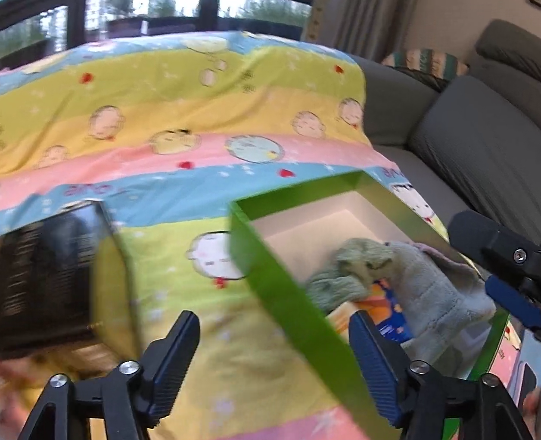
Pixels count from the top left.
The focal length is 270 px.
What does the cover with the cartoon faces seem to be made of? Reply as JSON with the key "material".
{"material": "fabric"}
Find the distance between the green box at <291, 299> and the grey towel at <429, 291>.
~13.2 cm
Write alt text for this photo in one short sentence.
A robot gripper hovers over an open green box of crumpled cloths on a colourful cartoon-print cover.
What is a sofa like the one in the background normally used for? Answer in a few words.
Sitting or lounging
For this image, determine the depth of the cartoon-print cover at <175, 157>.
~40.7 cm
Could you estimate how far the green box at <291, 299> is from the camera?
~19.1 cm
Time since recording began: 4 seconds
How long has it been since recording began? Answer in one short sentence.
It has been 4 seconds since recording began.
